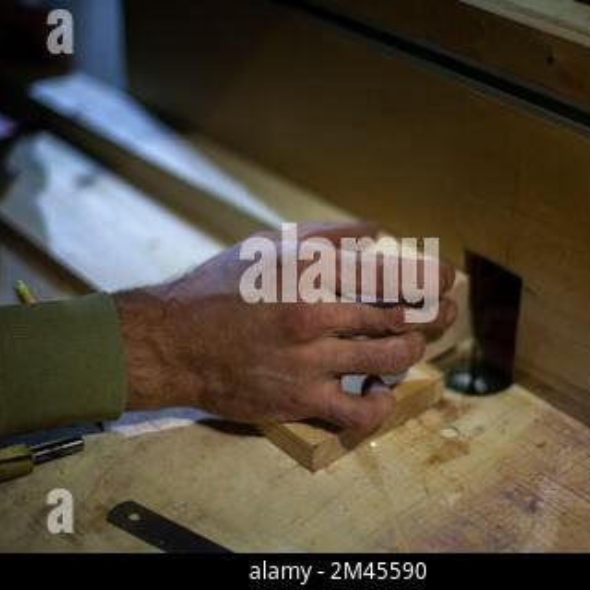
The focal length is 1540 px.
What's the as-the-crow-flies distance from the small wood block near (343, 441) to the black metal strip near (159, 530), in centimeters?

10.5

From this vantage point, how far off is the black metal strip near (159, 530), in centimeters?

72.6

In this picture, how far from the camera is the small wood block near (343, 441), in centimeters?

77.2

